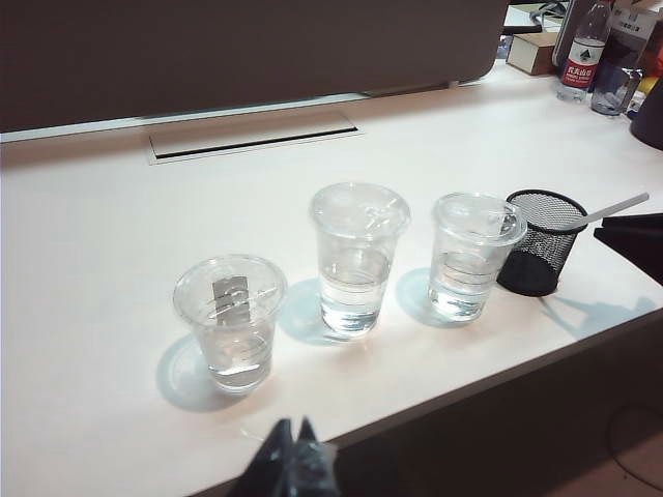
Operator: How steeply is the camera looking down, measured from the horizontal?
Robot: About 39°.
